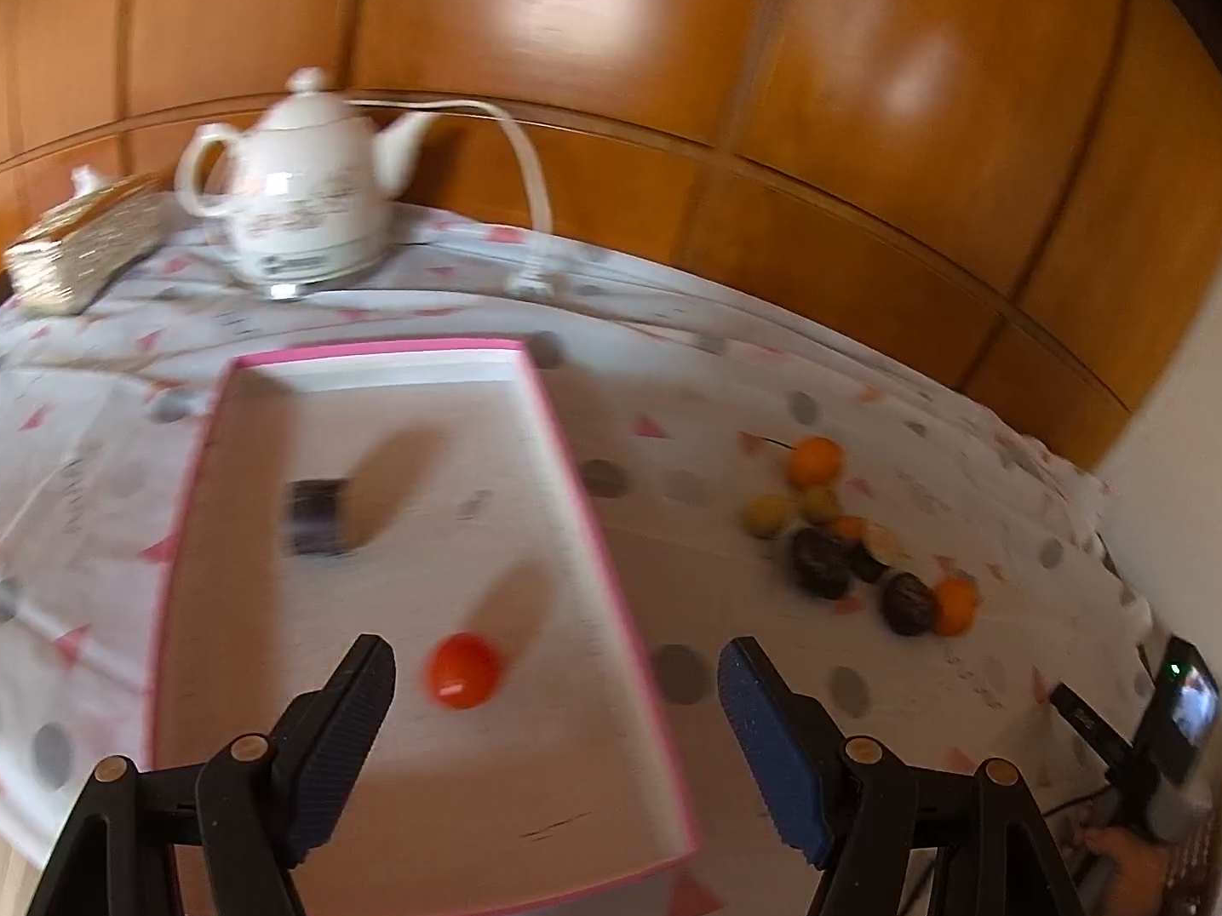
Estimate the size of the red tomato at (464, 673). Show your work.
Physical size ~ 2.6 cm
Opposite edges: (437, 646), (488, 697)
Size in the image = sqrt((488 - 437)**2 + (697 - 646)**2) = 72 px
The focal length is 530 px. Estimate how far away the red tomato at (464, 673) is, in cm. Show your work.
Distance = focal length * physical size / size in the image = 530 * 2.6 / 72 = 19.1 cm
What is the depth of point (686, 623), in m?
0.241
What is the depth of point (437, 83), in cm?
36.7
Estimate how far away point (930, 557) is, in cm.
32.1
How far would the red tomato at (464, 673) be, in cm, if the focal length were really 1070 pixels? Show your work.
Distance = focal length * physical size / size in the image = 1070 * 2.6 / 72 = 38.6 cm
